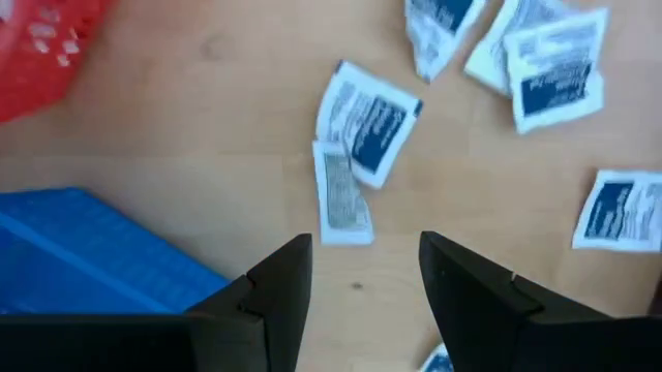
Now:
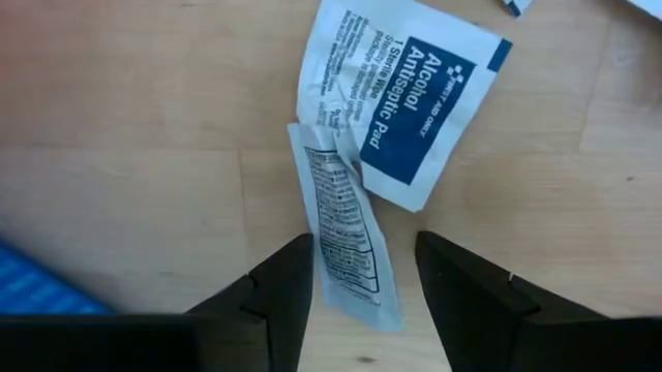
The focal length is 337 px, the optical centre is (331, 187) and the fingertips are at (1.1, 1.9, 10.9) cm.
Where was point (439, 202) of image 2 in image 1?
[391, 182]
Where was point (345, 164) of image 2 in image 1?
[344, 163]
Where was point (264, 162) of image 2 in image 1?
[296, 162]
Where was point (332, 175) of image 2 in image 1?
[336, 169]
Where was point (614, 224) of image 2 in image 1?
[490, 192]
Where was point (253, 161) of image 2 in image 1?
[290, 162]
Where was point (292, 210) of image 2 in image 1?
[311, 191]
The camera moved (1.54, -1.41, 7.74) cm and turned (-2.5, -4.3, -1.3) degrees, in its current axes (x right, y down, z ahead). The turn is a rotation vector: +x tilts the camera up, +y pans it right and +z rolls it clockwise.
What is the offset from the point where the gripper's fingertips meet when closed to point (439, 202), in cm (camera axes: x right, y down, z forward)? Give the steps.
In image 1: (391, 182)
Lens distortion: small
Corrected for the turn = (391, 182) rotated by (2.5, 4.3, 1.3) degrees = (418, 169)
Shift in y = 169 − 202 = -33 px
Pixels from centre = 169 − 187 = -18 px
Depth = (focal length × move down − pixels from centre × move ahead) ÷ shift = (337 × (-1.41) − (-18) × 7.74) ÷ (-33) = (-475.17 − (-139.32)) ÷ (-33) = -335.85 ÷ (-33) = 10.2 cm
Right of the camera = (x − centre x) × depth ÷ focal length = (439 − 331) × 10.2 ÷ 337 = 3.3 cm
Down from the camera = (y − centre y) × depth ÷ focal length = (202 − 187) × 10.2 ÷ 337 = 0.5 cm
Offset = (right, down, depth) − fingertips = (3.3, 0.5, 10.2) − (1.1, 1.9, 10.9) = (2.2, -1.4, -0.7) cm
Is that point where the fingertips would close? maybe
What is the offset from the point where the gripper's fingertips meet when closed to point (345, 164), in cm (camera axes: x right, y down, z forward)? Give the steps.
In image 1: (344, 163)
Lens distortion: small
Corrected for the turn = (344, 163) rotated by (2.5, 4.3, 1.3) degrees = (370, 149)
Shift in x = 370 − 345 = 25 px
Pixels from centre = 370 − 331 = 39 px
Depth = (focal length × move right − pixels from centre × move ahead) ÷ shift = (337 × 1.54 − 39 × 7.74) ÷ 25 = (518.98 − 301.86) ÷ 25 = 217.12 ÷ 25 = 8.7 cm
Right of the camera = (x − centre x) × depth ÷ focal length = (345 − 331) × 8.7 ÷ 337 = 0.4 cm
Down from the camera = (y − centre y) × depth ÷ focal length = (164 − 187) × 8.7 ÷ 337 = -0.6 cm
Offset = (right, down, depth) − fingertips = (0.4, -0.6, 8.7) − (1.1, 1.9, 10.9) = (-0.7, -2.5, -2.2) cm
Is that point where the fingertips would close? no
